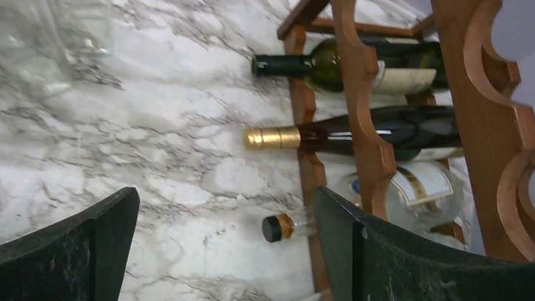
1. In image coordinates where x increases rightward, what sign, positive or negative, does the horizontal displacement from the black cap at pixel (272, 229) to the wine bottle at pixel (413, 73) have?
positive
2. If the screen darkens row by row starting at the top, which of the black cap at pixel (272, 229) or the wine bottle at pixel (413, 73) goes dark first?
the wine bottle
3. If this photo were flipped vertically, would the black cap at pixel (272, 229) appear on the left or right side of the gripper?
right
